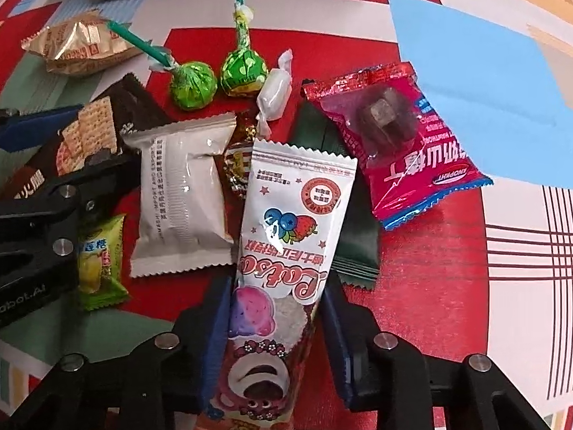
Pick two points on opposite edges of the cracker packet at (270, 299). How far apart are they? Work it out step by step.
Real size ≈ 2.9 cm
Opposite edges: (233, 292), (316, 309)
Apparent size = sqrt((316 - 233)^2 + (309 - 292)^2) = 85 px
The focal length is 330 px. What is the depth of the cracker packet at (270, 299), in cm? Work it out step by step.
Distance = focal length * real size / apparent size = 330 * 2.9 / 85 = 11.3 cm
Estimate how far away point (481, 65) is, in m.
0.179
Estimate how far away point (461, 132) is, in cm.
15.7
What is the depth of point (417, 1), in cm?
20.5
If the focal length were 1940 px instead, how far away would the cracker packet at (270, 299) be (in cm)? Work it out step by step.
Distance = focal length * real size / apparent size = 1940 * 2.9 / 85 = 66.2 cm
